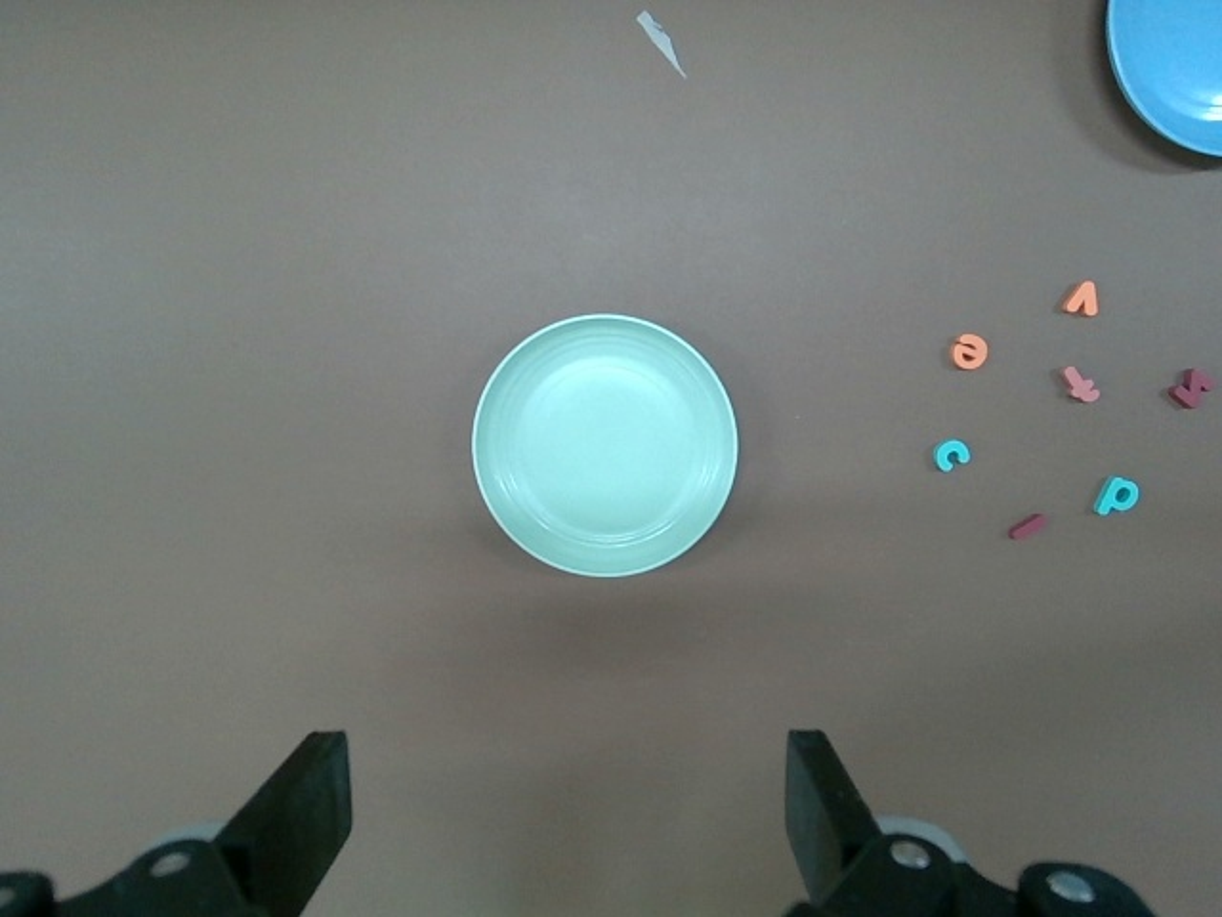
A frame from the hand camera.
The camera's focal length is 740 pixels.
(1) Tell me if the round pale mint-green plate near (x=604, y=438) is wider than 20 in. Write 1 for yes and 0 for no.
Solution: 0
